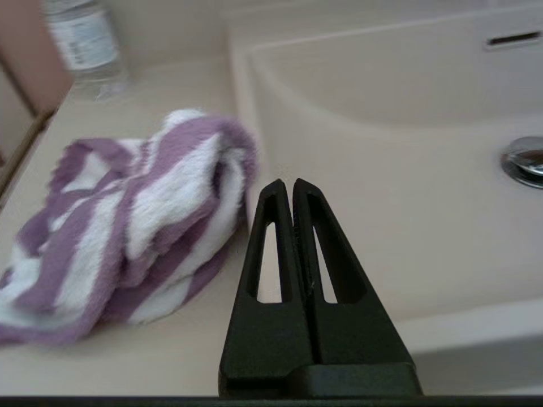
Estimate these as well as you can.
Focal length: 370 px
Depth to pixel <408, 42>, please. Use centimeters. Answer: Around 42.1 cm
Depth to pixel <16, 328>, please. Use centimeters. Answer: Around 21.2 cm
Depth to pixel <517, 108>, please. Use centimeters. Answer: Around 43.9 cm
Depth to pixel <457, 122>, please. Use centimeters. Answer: Around 44.4 cm
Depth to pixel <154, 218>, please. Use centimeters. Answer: Around 17.4 cm
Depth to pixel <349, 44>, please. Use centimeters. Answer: Around 42.0 cm
